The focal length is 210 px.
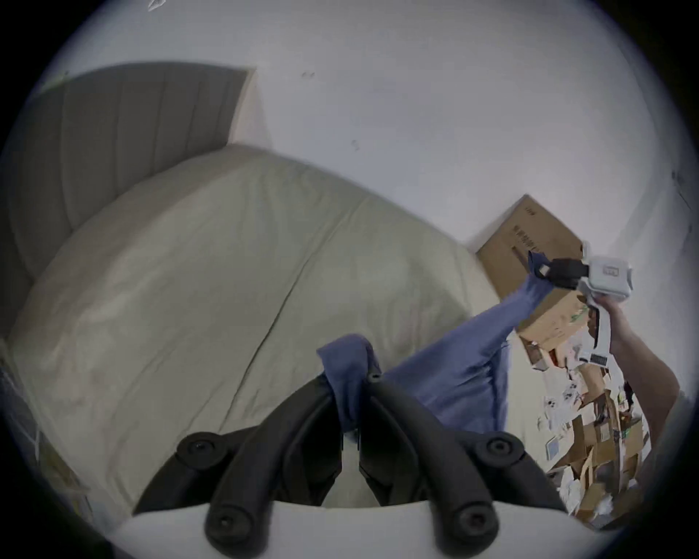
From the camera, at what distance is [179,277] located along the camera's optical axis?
0.271 m

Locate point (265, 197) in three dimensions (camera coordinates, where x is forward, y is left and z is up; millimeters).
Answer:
(518, 235, 231)

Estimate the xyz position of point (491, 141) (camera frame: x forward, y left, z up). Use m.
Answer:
(0.684, -0.673, 0.660)

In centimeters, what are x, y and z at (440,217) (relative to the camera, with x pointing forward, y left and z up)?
(100.6, -48.4, 33.5)

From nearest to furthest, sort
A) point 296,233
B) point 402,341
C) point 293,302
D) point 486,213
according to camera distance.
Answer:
1. point 293,302
2. point 402,341
3. point 296,233
4. point 486,213

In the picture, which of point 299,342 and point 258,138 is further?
point 258,138

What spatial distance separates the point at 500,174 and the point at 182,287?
1291mm

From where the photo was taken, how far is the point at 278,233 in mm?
446

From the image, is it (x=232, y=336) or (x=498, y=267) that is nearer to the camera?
(x=232, y=336)

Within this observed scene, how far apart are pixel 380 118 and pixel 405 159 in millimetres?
218

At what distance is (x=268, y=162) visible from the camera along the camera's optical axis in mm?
696

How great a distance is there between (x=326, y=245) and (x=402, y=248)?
28.9 cm

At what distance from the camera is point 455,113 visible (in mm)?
632

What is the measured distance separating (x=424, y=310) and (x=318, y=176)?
0.664m

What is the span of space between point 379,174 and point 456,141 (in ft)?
1.336

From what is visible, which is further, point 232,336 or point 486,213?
point 486,213

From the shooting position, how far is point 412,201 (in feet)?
3.161

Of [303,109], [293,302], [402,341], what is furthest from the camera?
[303,109]

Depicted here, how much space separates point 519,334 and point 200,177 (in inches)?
52.19

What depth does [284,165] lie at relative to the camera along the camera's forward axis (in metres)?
0.728

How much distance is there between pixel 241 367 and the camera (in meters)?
0.242

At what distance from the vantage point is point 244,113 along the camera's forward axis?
0.675 metres

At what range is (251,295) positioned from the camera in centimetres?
32.0
